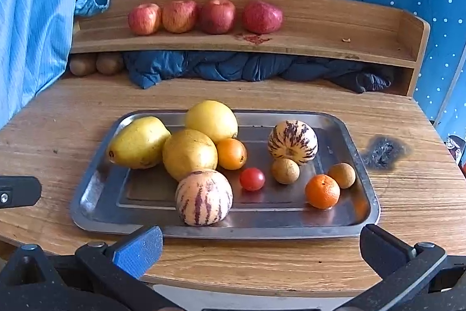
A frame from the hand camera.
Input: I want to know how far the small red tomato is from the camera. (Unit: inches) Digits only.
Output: 11.8
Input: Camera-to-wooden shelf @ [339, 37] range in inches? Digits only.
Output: 20.1
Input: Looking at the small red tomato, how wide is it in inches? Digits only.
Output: 1.0
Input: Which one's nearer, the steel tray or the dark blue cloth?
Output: steel tray
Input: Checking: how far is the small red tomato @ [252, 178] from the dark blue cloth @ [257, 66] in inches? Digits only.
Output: 10.0
